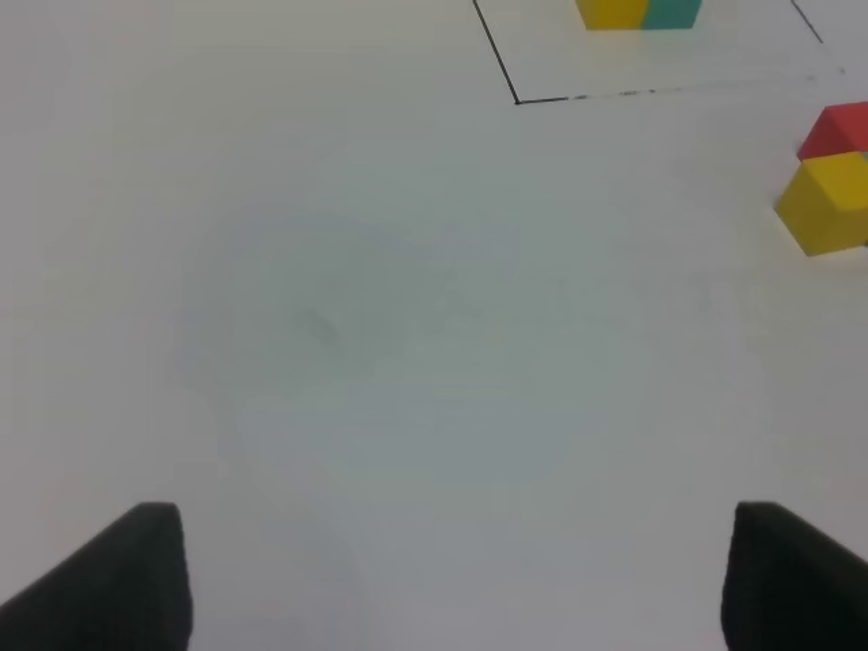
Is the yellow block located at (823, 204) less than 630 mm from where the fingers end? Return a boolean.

True

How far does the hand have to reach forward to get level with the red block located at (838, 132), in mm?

369 mm

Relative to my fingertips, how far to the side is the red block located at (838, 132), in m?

Right by 0.221 m

